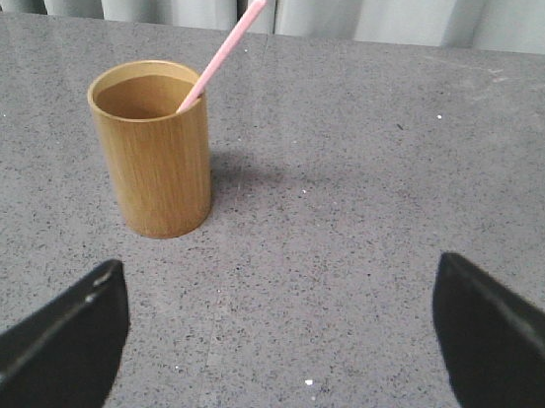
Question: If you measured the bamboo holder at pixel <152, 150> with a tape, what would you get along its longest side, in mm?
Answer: Roughly 148 millimetres at its longest.

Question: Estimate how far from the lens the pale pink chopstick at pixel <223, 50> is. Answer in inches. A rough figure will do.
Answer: Looks like 13 inches.

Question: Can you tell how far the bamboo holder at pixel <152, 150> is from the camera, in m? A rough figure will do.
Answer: Its depth is about 0.34 metres.

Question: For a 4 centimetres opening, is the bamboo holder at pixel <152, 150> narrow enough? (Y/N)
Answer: N.

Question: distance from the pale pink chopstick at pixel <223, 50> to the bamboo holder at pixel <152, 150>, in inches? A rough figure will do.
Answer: Straight line: 3 inches.

